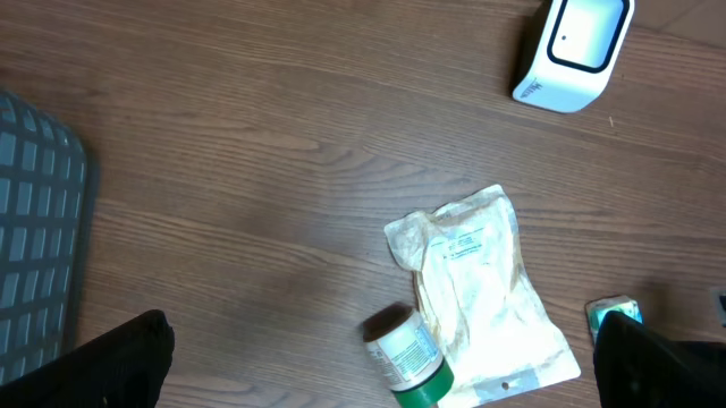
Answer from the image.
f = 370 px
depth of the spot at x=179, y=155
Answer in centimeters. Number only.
42.4
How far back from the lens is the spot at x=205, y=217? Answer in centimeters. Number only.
42.0
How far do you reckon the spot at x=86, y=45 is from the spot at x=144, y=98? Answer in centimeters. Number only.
9.2
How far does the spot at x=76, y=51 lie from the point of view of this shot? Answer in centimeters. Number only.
42.6
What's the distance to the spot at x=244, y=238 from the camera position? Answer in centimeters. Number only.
42.1
